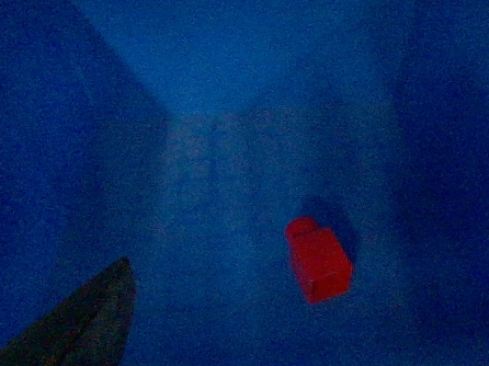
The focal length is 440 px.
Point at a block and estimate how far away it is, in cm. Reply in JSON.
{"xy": [318, 261], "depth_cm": 30.1}
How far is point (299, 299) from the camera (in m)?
0.32
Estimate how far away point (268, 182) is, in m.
0.40
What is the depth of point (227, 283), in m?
0.33
